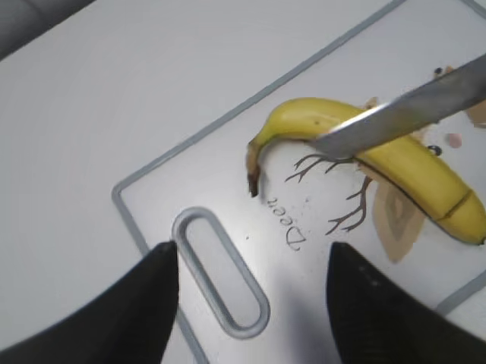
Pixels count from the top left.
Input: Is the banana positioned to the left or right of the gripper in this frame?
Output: Should be right.
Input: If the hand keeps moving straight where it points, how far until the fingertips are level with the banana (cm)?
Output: 15.5 cm more.
